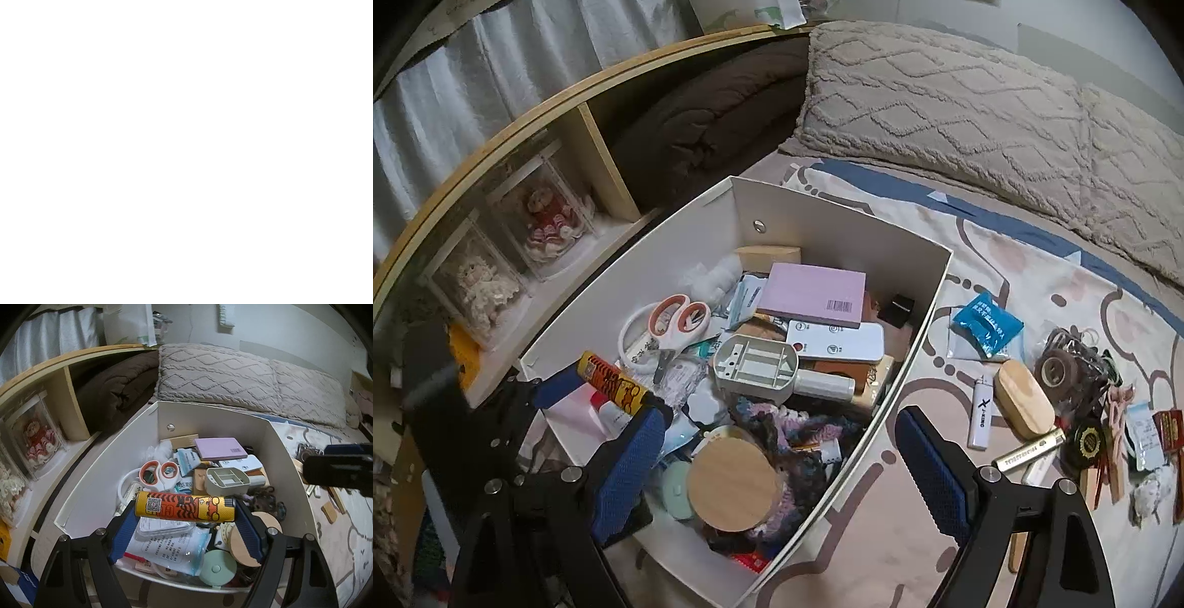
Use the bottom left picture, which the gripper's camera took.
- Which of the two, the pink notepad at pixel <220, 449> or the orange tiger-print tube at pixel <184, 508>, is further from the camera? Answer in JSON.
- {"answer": "pink notepad"}
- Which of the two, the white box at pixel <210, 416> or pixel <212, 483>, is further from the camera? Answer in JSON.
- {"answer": "white box at pixel <210, 416>"}
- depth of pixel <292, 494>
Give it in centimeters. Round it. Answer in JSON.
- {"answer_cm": 16}
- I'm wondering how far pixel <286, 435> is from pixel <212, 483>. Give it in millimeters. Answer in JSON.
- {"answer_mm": 428}
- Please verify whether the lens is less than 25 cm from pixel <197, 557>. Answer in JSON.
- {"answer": true}
